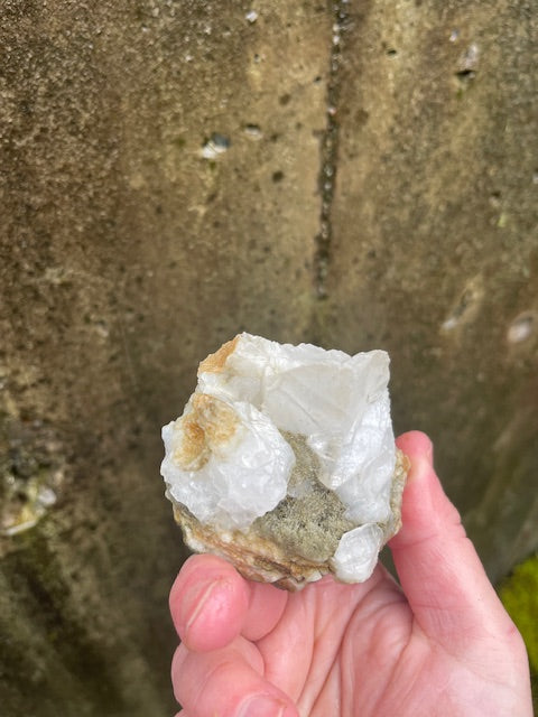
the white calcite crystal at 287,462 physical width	7.6 cm.
